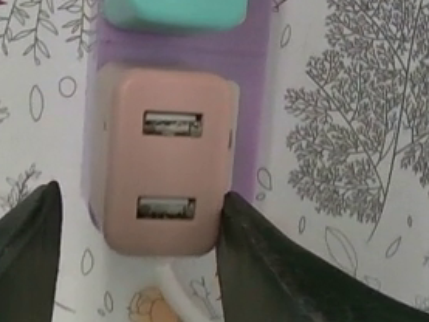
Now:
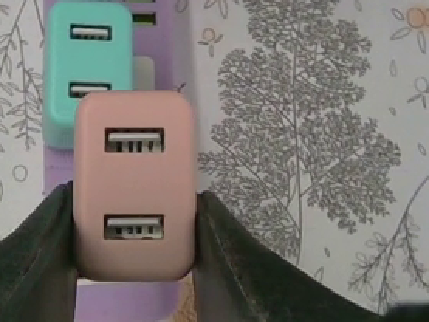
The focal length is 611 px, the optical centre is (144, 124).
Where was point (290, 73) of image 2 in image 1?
[416, 2]
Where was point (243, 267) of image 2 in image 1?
on the gripper
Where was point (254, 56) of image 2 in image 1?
out of view
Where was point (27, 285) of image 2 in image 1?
on the gripper
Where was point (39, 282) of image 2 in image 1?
on the gripper
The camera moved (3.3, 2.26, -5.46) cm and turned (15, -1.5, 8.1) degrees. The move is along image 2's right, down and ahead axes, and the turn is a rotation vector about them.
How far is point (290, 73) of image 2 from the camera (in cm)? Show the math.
Same point in image 1: (416, 2)
Lens distortion: small
With the camera's turn undone = (416, 2) rotated by (-15, 1.5, -8.1) degrees = (420, 125)
Shift in x = 420 − 290 = 130 px
Pixels from centre = 420 − 144 = 276 px
Depth = (focal length × move right − pixels from centre × move ahead) / shift = (611 × 3.3 − 276 × (-5.46)) / 130 = (2016.3 − (-1506.96)) / 130 = 3523.26 / 130 = 27.1 cm
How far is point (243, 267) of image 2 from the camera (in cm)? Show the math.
Same point in image 1: it moves with the camera, so can't triangulate
Depth by eye ≈ 9.1 cm
